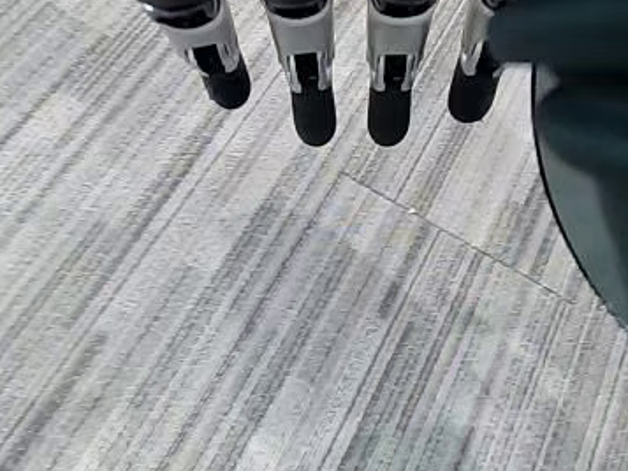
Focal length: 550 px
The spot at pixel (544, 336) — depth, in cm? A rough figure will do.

58cm

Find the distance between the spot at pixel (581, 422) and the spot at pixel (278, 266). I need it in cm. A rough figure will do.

35cm

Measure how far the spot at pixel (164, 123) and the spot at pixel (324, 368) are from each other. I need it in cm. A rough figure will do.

31cm

